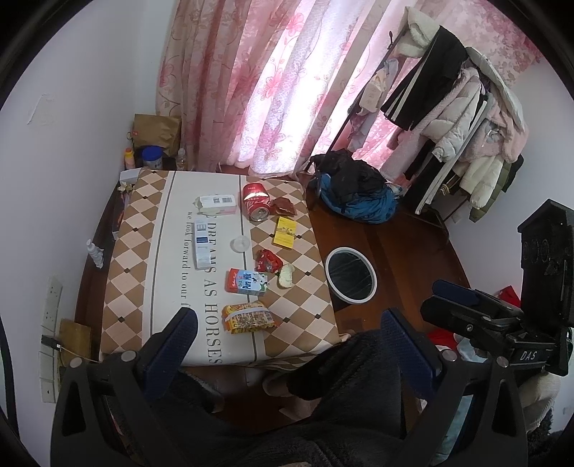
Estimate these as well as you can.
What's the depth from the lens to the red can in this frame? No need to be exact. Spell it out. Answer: Sixty centimetres.
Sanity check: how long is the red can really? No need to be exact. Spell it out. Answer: Twelve centimetres.
